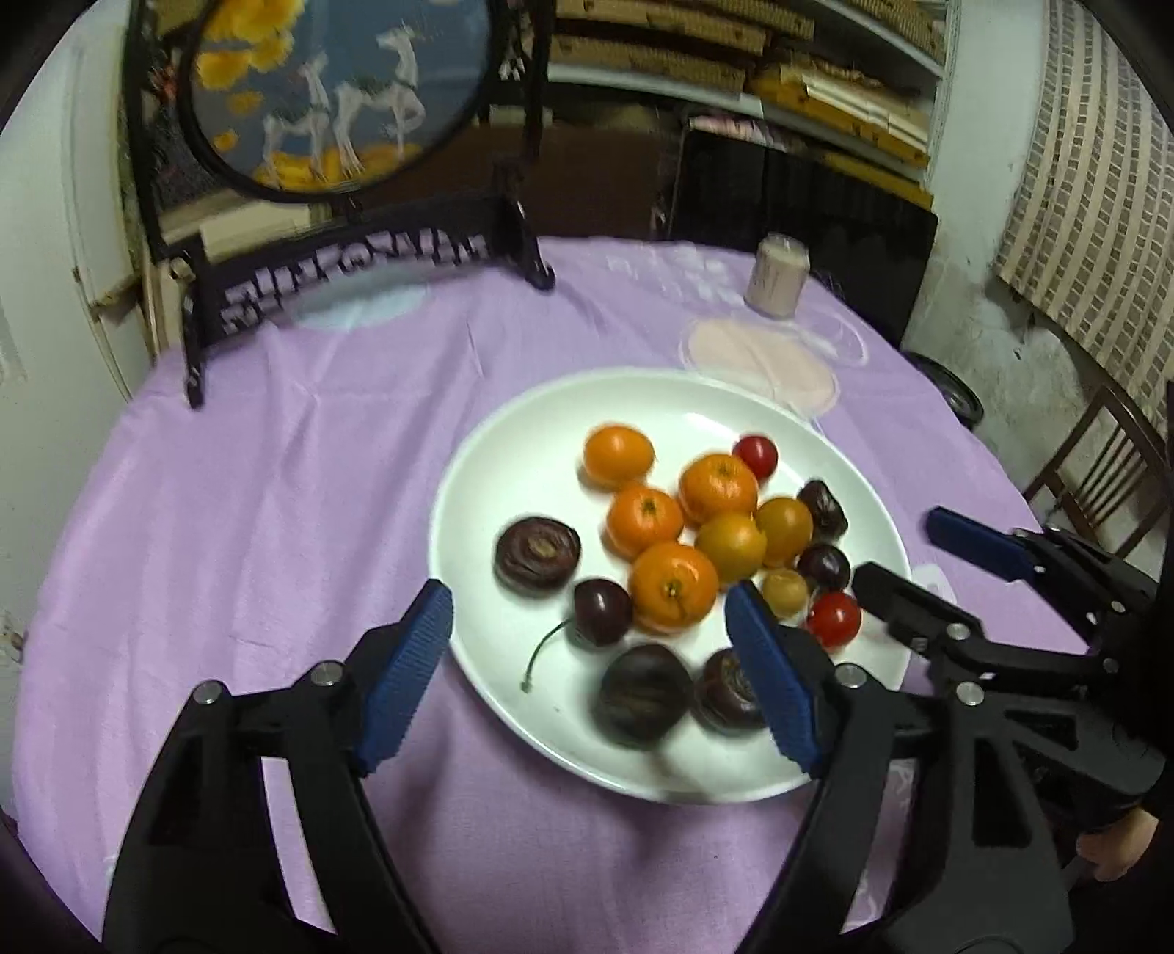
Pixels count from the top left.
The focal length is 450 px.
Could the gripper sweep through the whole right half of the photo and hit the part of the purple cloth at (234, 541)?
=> No
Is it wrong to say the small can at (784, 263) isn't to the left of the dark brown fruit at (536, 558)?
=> No
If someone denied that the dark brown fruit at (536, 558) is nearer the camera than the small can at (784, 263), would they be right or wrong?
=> Wrong
